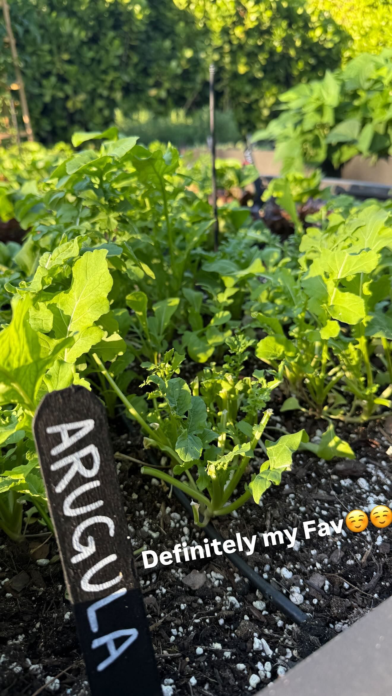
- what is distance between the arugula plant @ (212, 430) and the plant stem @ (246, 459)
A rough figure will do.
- 3 cm
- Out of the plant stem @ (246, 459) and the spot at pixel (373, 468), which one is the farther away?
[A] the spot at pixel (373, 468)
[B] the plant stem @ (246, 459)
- [A]
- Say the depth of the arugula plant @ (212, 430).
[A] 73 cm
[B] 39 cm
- [B]
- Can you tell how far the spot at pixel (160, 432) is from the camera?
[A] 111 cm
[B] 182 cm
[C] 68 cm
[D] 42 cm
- [D]
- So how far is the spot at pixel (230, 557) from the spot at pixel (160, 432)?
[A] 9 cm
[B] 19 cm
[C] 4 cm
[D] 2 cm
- [A]
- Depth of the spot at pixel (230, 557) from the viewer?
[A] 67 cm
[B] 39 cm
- [B]
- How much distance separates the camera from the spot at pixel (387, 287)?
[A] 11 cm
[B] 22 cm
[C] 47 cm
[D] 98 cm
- [C]
